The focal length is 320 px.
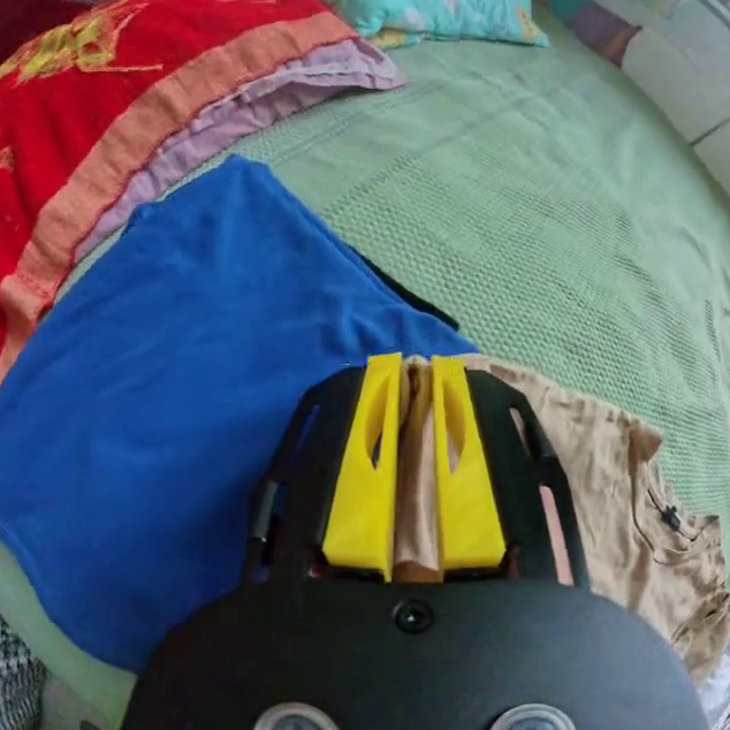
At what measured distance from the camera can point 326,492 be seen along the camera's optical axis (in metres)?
0.073

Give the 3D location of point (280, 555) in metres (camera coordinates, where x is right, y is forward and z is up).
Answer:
(-0.019, 0.061, -0.040)

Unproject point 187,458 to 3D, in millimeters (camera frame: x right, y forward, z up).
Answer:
(-96, 155, -48)

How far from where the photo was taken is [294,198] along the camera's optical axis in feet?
0.678

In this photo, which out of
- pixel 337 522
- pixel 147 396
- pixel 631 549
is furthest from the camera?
pixel 631 549

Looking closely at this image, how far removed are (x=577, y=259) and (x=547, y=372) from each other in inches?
5.37

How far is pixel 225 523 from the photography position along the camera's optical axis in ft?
0.499

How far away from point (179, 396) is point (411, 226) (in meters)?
0.207

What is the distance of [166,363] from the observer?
0.160 m

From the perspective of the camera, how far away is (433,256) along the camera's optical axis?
243 millimetres

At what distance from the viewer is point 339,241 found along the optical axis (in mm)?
206

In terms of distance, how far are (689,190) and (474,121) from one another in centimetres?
56.6

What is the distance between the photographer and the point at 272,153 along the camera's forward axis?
250 mm

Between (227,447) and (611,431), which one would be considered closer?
(227,447)

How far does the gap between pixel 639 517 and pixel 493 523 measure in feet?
0.870

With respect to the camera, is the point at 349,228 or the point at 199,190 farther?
the point at 349,228

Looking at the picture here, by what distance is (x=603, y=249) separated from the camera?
273 millimetres

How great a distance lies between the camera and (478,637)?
3.8 cm

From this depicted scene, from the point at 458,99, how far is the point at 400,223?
9.14 inches

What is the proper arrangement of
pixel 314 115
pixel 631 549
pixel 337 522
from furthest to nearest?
pixel 314 115 > pixel 631 549 > pixel 337 522

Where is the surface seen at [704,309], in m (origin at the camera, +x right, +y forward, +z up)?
(0.487, 0.290, 0.088)

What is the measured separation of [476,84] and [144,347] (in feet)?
1.573
